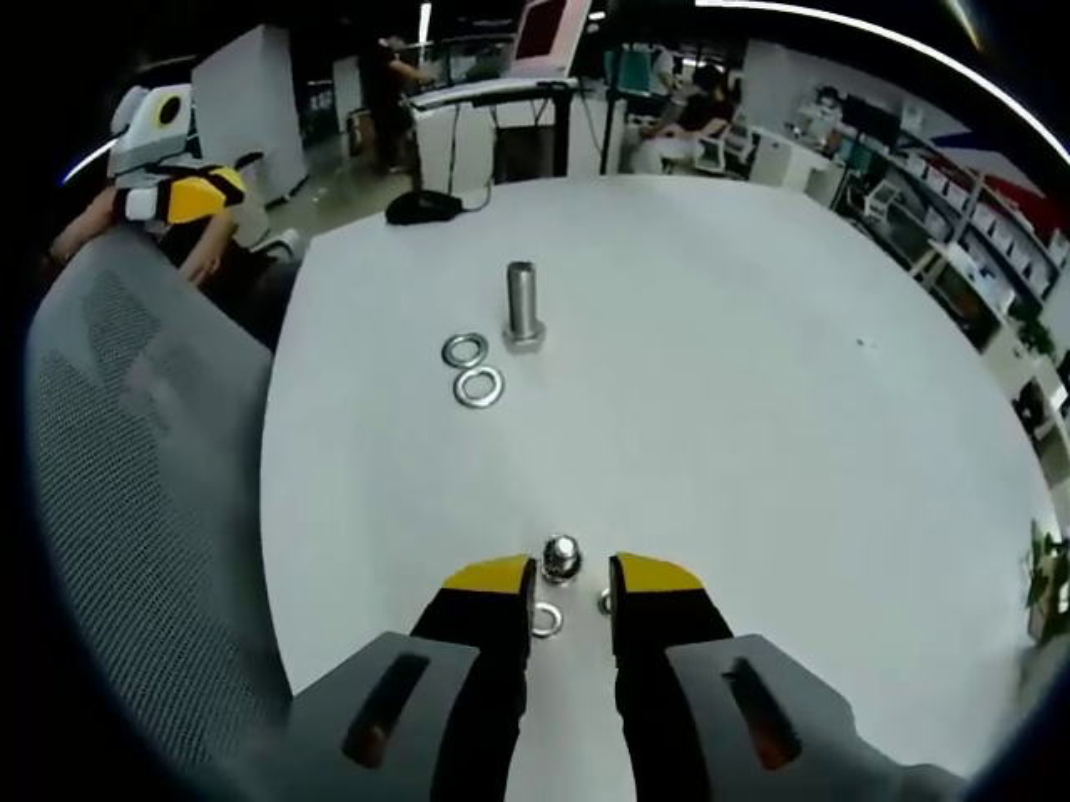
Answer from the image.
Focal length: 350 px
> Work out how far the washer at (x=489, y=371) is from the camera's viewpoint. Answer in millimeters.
250 mm
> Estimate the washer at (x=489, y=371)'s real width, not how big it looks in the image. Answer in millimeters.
35 mm
